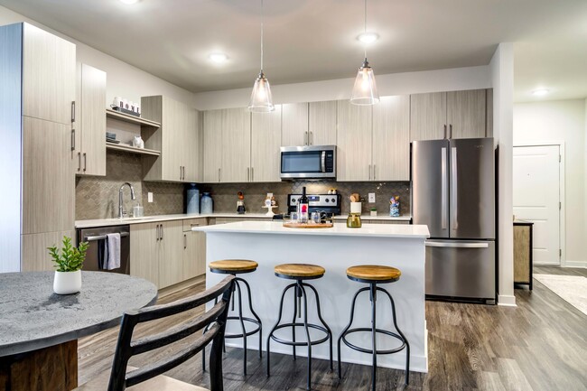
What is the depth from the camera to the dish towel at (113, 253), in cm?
345.7
